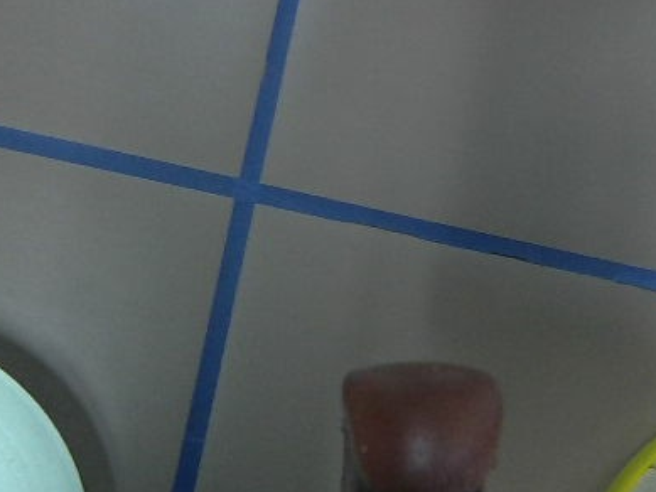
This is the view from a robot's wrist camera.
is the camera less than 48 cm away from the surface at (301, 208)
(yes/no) Yes
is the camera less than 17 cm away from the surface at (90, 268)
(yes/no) No
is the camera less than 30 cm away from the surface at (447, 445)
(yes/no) Yes
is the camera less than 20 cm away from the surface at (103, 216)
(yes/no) No
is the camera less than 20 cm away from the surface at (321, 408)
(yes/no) No
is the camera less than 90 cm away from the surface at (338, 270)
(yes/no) Yes
